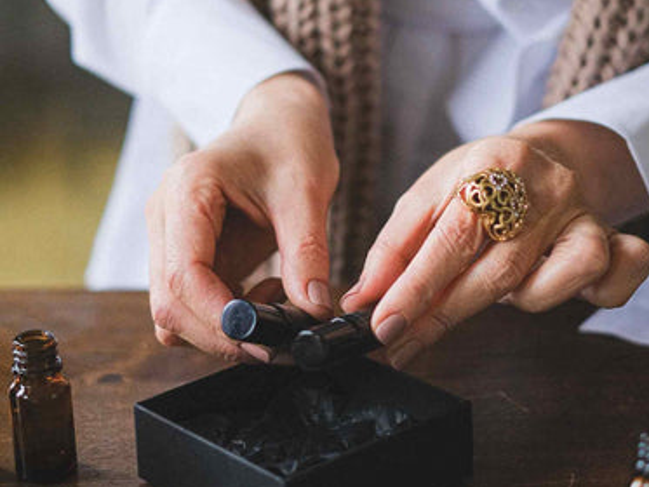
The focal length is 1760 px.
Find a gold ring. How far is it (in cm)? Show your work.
Position in the image: (496, 200)
Edge pixels: (475, 173), (517, 235)
Size in the image = √((517 - 475)² + (235 - 173)²) = 75 px
Real size ≈ 3.0 cm
Distance = focal length · real size / size in the image = 1760 · 3.0 / 75 = 70.4 cm
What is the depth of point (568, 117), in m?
0.80
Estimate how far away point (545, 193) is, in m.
0.73
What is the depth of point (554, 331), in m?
0.84
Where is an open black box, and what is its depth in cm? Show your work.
Position in the image: (319, 484)
Edge pixels: (138, 463), (472, 449)
Size in the image = √((472 - 138)² + (463 - 449)²) = 334 px
Real size ≈ 12.4 cm
Distance = focal length · real size / size in the image = 1760 · 12.4 / 334 = 65.3 cm
